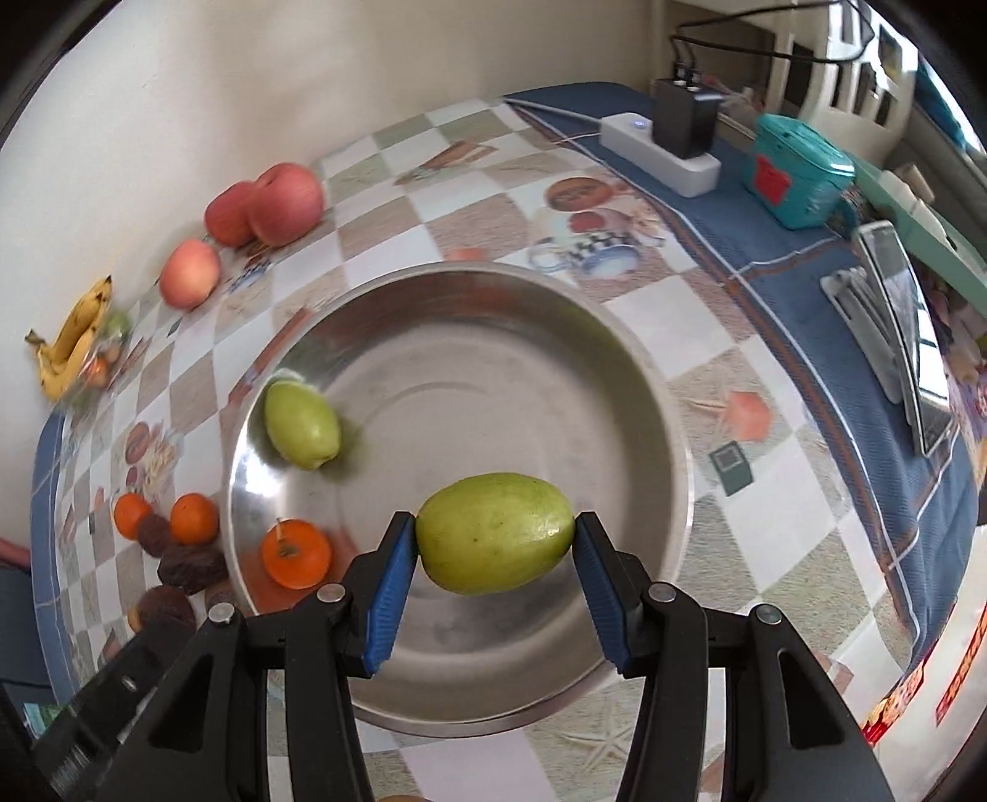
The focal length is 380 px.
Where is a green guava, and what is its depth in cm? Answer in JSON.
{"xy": [495, 532], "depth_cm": 10.1}
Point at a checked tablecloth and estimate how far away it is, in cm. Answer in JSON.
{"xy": [383, 216], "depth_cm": 26.1}
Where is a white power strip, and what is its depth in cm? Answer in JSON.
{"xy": [660, 152], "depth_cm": 22.7}
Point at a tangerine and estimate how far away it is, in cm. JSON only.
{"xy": [295, 554], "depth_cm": 15.4}
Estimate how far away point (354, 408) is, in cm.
20.8
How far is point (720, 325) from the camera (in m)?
0.190
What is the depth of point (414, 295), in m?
0.203
